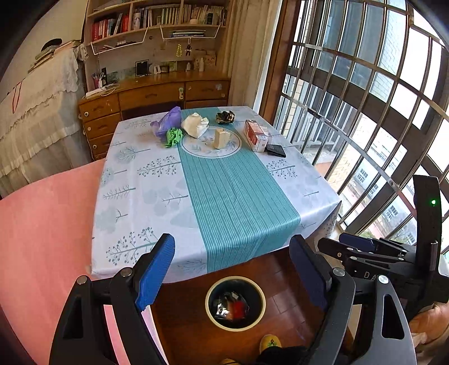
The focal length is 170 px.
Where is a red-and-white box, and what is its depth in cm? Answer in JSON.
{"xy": [255, 135], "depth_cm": 52.2}
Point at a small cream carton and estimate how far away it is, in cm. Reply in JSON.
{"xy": [221, 138], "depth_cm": 50.8}
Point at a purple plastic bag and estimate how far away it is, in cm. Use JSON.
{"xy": [168, 121], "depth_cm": 48.1}
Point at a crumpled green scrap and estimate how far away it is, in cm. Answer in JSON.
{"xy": [174, 137], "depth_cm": 50.3}
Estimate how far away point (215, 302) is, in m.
0.699
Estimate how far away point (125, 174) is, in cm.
41.4
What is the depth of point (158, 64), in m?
1.144
